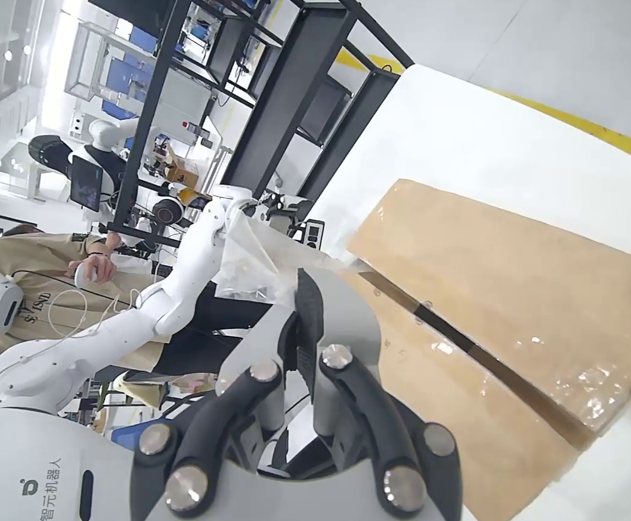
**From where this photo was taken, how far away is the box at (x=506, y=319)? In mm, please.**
approximately 235 mm

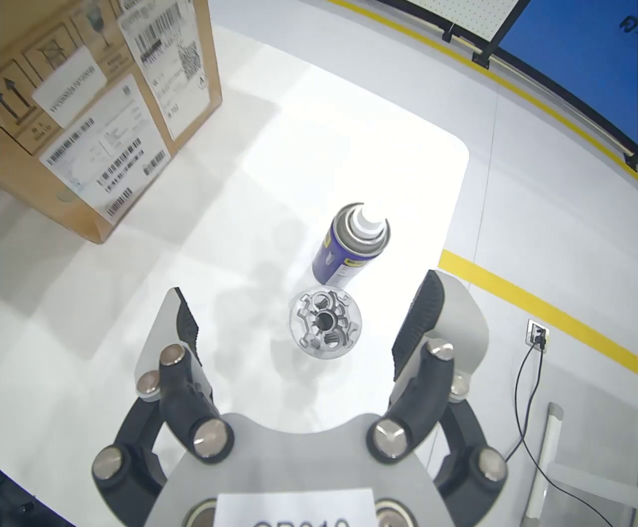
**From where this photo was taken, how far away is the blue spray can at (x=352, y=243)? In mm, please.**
approximately 168 mm

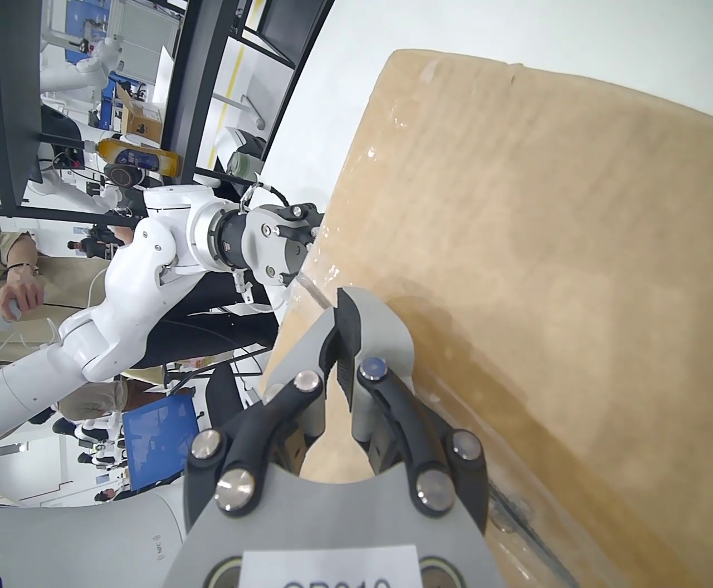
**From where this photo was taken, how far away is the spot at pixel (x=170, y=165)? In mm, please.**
approximately 679 mm

